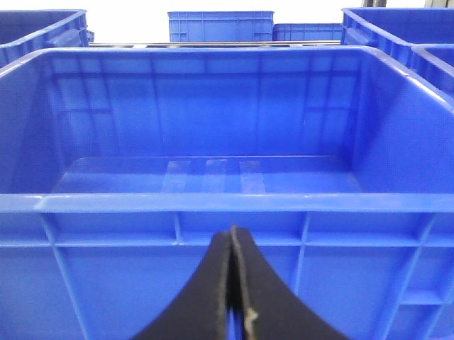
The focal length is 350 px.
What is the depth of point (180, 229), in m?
0.188
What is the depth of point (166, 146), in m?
0.510
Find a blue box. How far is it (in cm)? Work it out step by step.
Position in the image: (188, 26)
Edges: (169, 26), (272, 26)
Size in the image = 272 - 169 = 103 px
True size: about 40.9 cm
Distance from the camera = focal length * true size / size in the image = 350 * 40.9 / 103 = 139.0 cm
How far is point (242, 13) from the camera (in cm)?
137.7
